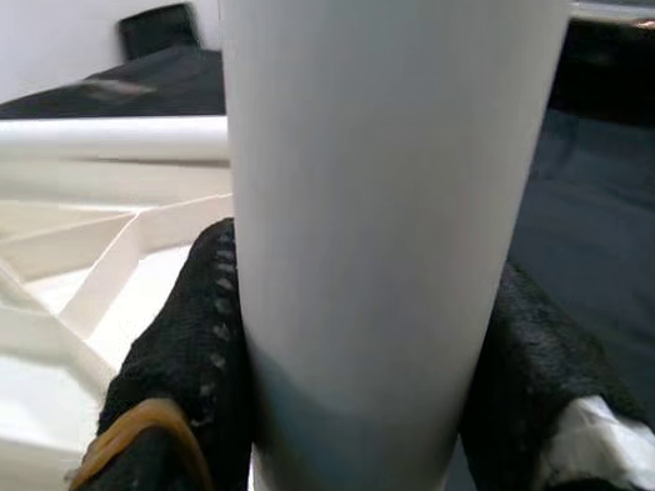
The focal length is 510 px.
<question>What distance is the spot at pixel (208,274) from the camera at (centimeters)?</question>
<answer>roughly 6.8 cm</answer>
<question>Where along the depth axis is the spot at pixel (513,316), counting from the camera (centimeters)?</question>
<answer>roughly 6.5 cm</answer>
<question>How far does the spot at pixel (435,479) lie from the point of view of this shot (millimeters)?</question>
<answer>roughly 75 mm</answer>
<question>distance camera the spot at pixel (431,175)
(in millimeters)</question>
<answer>roughly 52 mm</answer>
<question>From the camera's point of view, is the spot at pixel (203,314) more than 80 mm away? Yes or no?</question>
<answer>no</answer>
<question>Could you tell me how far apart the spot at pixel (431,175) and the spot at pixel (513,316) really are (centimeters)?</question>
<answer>roughly 2.5 cm</answer>
